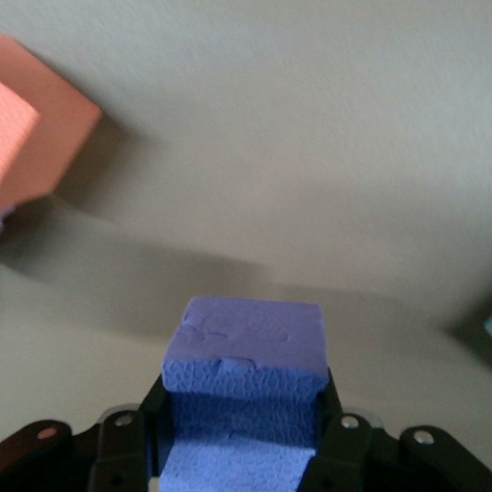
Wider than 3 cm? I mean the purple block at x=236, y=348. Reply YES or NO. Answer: YES
